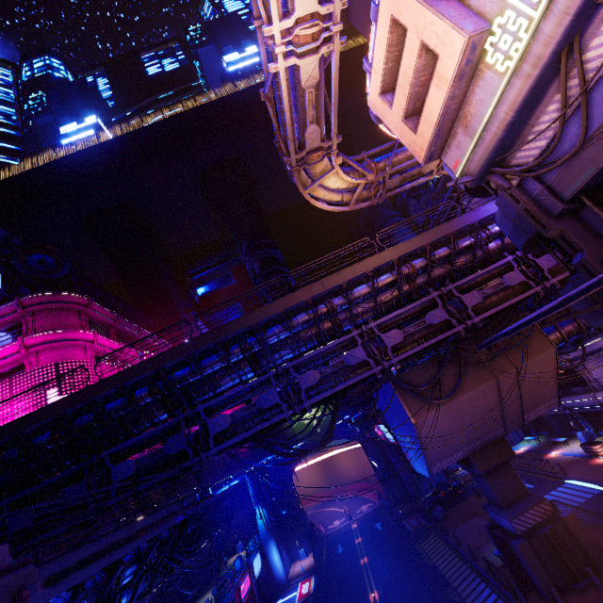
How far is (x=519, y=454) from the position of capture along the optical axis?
124ft

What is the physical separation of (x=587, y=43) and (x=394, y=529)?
43.8m

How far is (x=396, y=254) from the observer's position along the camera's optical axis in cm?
1584

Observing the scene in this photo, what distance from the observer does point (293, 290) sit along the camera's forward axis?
169 ft

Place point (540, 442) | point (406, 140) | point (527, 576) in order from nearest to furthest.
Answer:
point (406, 140) → point (527, 576) → point (540, 442)

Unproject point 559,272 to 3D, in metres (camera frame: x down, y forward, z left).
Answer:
(-1.65, 17.36, -14.84)

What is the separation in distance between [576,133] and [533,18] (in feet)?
8.52

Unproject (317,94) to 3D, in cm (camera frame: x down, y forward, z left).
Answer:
(-860, 1254, -69)

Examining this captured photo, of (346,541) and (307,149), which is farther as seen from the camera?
(346,541)

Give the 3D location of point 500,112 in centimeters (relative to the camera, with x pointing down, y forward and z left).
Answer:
(-438, 699, -462)

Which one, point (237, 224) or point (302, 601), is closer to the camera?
point (302, 601)

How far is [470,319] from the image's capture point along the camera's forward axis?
1681 cm

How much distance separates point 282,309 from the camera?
49.7 ft

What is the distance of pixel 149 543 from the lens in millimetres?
10742

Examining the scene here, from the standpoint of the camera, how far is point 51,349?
97.7 feet

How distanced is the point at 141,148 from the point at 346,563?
7380 cm

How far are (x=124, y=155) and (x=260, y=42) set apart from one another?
60.6 meters

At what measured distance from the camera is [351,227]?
67.4 meters

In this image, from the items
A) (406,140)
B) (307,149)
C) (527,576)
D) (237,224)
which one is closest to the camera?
(406,140)

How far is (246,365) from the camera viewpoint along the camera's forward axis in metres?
16.3

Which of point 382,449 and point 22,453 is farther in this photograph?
point 382,449

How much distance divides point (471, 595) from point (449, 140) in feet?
88.9

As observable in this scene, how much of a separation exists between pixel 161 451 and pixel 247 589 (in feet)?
81.0
